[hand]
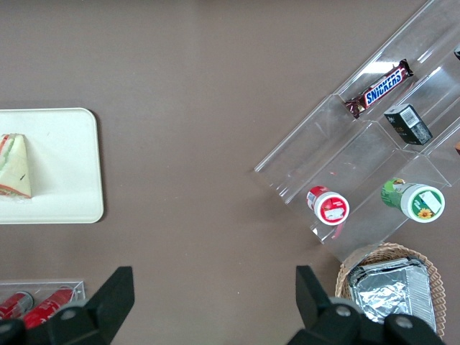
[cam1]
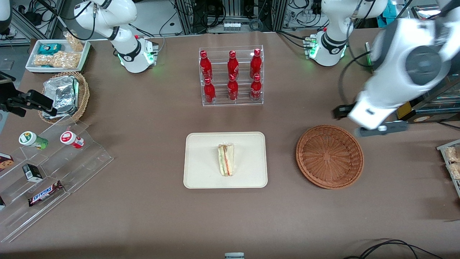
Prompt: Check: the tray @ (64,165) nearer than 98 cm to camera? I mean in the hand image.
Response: yes

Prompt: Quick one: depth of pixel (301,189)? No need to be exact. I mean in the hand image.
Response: 61 cm from the camera.

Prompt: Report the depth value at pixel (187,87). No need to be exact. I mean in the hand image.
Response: 59 cm.

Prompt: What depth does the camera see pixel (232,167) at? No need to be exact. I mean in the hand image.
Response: I'd estimate 61 cm.

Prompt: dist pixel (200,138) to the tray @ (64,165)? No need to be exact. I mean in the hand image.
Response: roughly 30 cm

